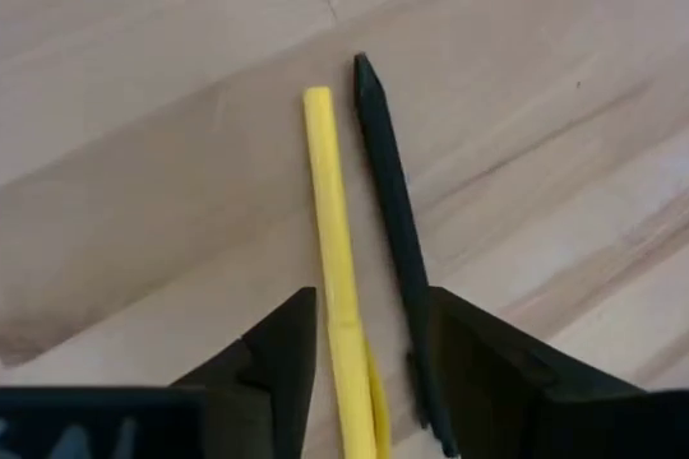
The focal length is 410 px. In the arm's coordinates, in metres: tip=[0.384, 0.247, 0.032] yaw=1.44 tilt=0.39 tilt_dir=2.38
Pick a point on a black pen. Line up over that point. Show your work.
Black pen: at (394, 218)
Going straight down, the gripper lands at: (342, 284)
Error right in the image ≈ 0.018 m
Error up in the image ≈ 0.022 m
Image right, in the arm's axes = (cos(yaw), sin(yaw)) = (cos(1.44), sin(1.44)) = (0.130, 0.991)
Image up, in the arm's axes = (-sin(yaw), cos(yaw)) = (-0.991, 0.130)
Move = error right × image right + error up × image up = 0.018 × (0.130, 0.991) + 0.022 × (-0.991, 0.130) = (-0.019, 0.021) m
Goal = tip + move = (0.384, 0.247) + (-0.019, 0.021) = (0.365, 0.268) m
Distance to move = √((-0.019)² + 0.021²) = 0.028 m
Lined up before moving (within 0.02 m)? 0.028 ≥ 0.02, so no
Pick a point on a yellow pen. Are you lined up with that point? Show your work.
Yellow pen: at (334, 255)
Going straight down, the gripper lands at: (342, 284)
Error right in the image ≈ -0.002 m
Error up in the image ≈ 0.010 m
Image right, in the arm's axes = (cos(yaw), sin(yaw)) = (cos(1.44), sin(1.44)) = (0.130, 0.991)
Image up, in the arm's axes = (-sin(yaw), cos(yaw)) = (-0.991, 0.130)
Move = error right × image right + error up × image up = -0.002 × (0.130, 0.991) + 0.010 × (-0.991, 0.130) = (-0.010, -0.001) m
Goal = tip + move = (0.384, 0.247) + (-0.010, -0.001) = (0.374, 0.246) m
Distance to move = √((-0.010)² + (-0.001)²) = 0.010 m
Lined up (within 0.02 m)? 0.010 < 0.02, so yes
